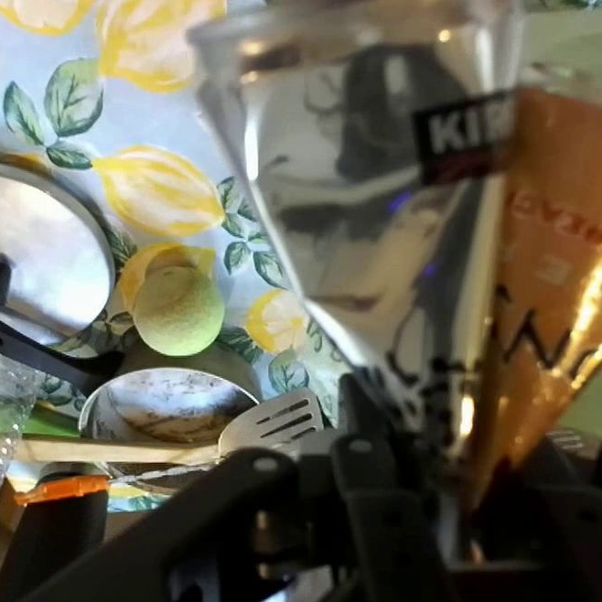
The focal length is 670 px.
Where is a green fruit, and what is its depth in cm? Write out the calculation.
Position in the image: (178, 312)
Edges: (167, 354), (191, 267)
Apparent span = √((191 - 167)² + (354 - 267)²) = 90 px
Actual span ≈ 6.5 cm
Depth = focal length · actual span / apparent span = 670 · 6.5 / 90 = 48.4 cm
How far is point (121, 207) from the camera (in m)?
0.484
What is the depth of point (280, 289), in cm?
52.8
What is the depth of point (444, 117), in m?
0.113
